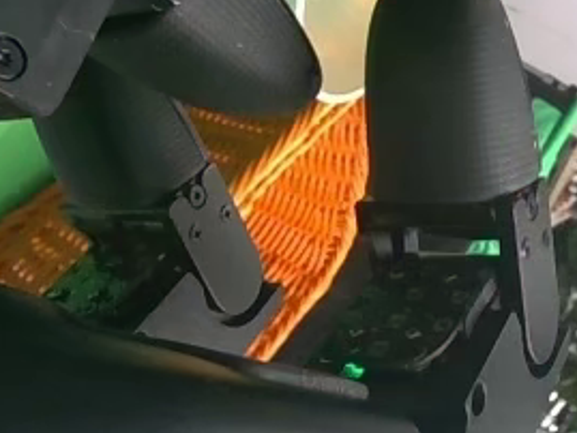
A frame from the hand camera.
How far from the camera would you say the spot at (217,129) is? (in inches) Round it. About 15 in
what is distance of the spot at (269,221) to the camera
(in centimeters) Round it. About 53 cm
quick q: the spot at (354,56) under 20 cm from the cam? No
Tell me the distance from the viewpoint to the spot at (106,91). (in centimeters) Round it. About 13 cm
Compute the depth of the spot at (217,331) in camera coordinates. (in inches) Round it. About 6 in
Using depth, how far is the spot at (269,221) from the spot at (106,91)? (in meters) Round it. About 0.41 m
